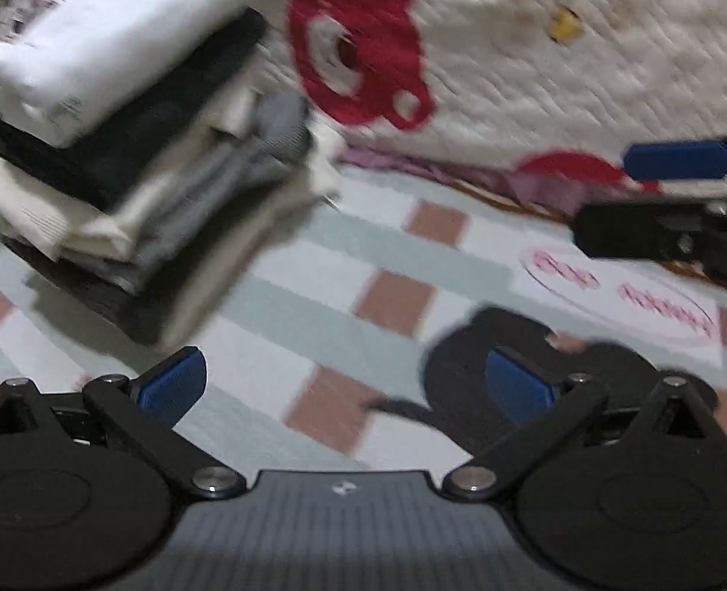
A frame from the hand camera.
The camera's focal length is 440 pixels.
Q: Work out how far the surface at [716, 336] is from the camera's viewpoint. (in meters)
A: roughly 0.425 m
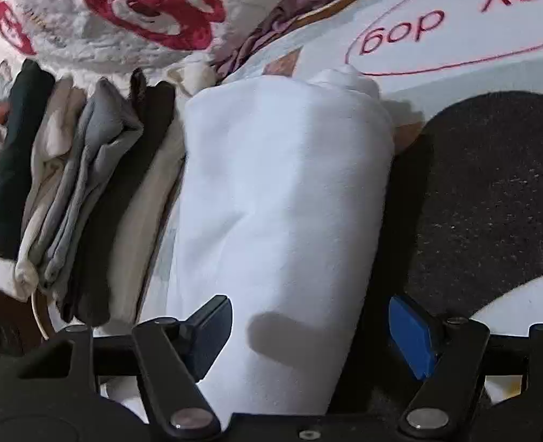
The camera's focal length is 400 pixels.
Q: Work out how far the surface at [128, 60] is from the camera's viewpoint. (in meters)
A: roughly 0.670 m
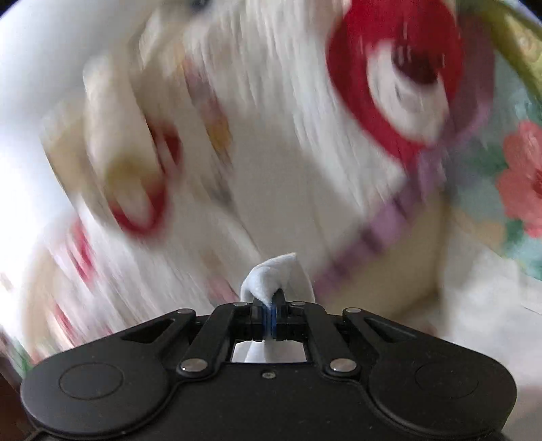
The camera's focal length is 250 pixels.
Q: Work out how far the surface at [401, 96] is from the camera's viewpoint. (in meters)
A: roughly 0.197 m
